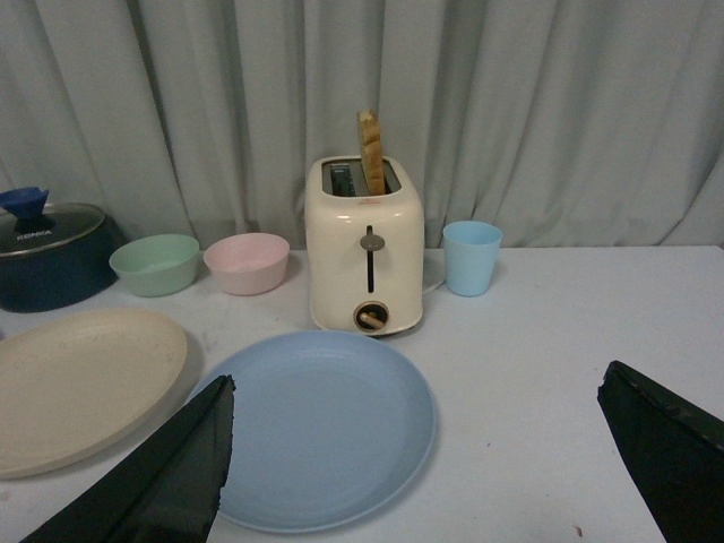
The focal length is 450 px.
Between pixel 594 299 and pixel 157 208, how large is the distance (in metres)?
0.647

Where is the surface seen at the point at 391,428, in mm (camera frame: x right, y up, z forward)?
(27, -139, 413)

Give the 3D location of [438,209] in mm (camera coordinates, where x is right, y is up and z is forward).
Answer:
(115, 102, 683)

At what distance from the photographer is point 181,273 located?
0.628 m

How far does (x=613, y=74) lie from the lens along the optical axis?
1.892ft

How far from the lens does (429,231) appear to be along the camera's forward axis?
708mm

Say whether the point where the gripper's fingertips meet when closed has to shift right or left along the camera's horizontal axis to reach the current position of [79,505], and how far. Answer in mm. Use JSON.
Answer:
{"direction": "left", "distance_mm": 49}

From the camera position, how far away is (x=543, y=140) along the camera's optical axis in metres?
0.627

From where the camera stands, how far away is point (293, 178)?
0.652 meters

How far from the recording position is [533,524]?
1.119ft

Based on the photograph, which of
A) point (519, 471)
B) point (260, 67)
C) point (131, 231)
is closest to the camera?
point (519, 471)

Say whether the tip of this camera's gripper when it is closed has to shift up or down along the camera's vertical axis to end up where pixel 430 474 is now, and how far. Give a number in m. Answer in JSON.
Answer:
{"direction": "down", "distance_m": 0.144}

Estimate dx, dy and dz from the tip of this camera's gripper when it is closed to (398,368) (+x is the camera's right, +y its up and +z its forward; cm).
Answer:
(3.0, -7.2, 36.5)

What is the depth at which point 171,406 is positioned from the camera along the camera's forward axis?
449 millimetres

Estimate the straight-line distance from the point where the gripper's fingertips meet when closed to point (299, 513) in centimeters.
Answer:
29.6

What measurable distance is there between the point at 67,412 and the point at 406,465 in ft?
1.102

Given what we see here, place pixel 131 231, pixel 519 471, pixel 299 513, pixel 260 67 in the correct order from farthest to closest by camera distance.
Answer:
pixel 131 231 → pixel 260 67 → pixel 519 471 → pixel 299 513

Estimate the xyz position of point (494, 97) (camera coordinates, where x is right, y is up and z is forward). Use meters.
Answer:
(0.173, 0.235, 0.587)

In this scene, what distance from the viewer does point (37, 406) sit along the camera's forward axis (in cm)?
44.7

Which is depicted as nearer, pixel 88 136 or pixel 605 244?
pixel 88 136

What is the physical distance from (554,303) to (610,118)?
26.6cm

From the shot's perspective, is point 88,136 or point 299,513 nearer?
point 299,513

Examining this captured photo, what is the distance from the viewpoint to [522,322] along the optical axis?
22.22 inches

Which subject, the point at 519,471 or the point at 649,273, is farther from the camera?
the point at 649,273

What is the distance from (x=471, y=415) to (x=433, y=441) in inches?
2.00

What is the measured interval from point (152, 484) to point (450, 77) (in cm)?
61.2

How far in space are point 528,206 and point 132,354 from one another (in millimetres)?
578
